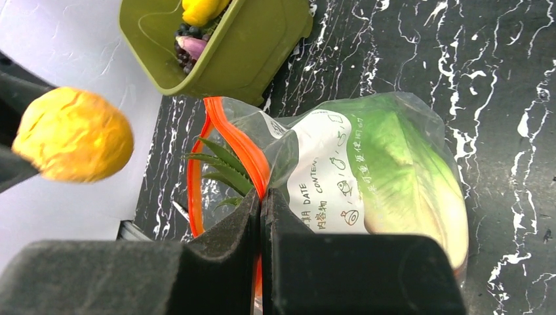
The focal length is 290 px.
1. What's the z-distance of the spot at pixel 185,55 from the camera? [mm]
About 551 mm.
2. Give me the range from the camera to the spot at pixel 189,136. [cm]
66.2 cm from the camera.
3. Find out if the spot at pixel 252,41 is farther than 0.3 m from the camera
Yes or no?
Yes
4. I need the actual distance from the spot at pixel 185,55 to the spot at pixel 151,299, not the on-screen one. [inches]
Close to 23.2 in.
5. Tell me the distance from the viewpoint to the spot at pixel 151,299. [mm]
About 31 mm.
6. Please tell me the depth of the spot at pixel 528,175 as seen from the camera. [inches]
Around 11.5 in.
